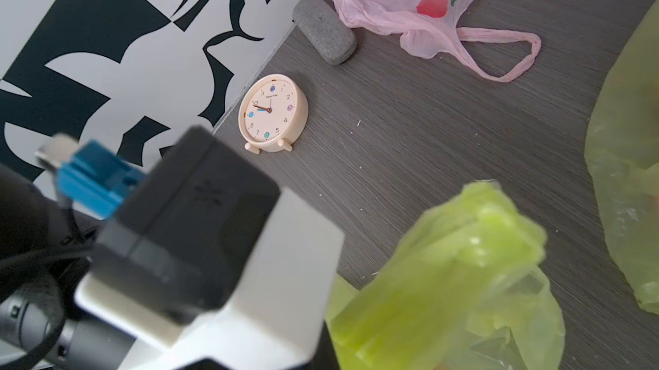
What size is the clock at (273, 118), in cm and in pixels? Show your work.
Physical size ≈ 13.1 cm
Endpoints: (269, 74), (276, 151)
Apparent size = √((276 - 269)² + (151 - 74)²) = 77 px
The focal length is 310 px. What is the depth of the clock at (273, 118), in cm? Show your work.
Distance = focal length × physical size / apparent size = 310 × 13.1 / 77 = 52.7 cm
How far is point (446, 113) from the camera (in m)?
0.412
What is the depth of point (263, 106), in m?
0.533
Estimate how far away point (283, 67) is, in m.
0.579
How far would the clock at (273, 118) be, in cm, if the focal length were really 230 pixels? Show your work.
Distance = focal length × physical size / apparent size = 230 × 13.1 / 77 = 39.1 cm
